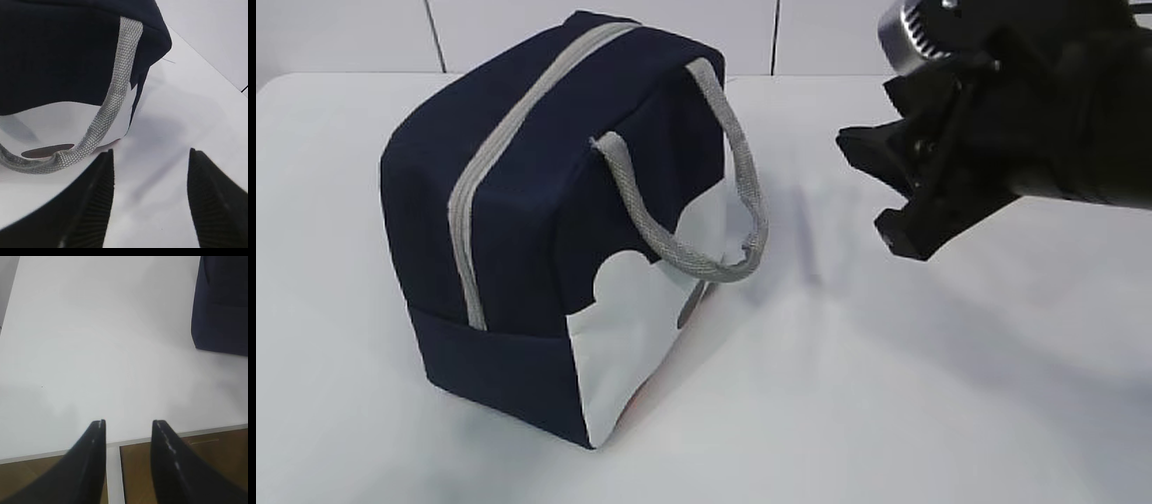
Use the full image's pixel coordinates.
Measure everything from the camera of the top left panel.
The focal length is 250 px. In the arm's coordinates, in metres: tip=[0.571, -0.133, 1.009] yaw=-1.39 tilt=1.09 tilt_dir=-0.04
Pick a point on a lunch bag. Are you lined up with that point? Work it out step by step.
Lunch bag: pixel (53, 51)
Spot straight below the gripper: (71, 242)
Gap right in the image ~ -0.059 m
Gap up in the image ~ 0.101 m
Image right, in the arm's axes = (cos(yaw), sin(yaw)) = (cos(-1.39), sin(-1.39)) = (0.180, -0.984)
Image up, in the arm's axes = (-sin(yaw), cos(yaw)) = (0.984, 0.180)
Move = gap right * image right + gap up * image up = -0.059 * (0.180, -0.984) + 0.101 * (0.984, 0.180) = (0.089, 0.076) m
Goal = tip + move = (0.571, -0.133) + (0.089, 0.076) = (0.660, -0.057) m
Distance to move = sqrt(0.089**2 + 0.076**2) = 0.117 m
Lined up (within 0.02 m)? 0.117 >= 0.02, so no
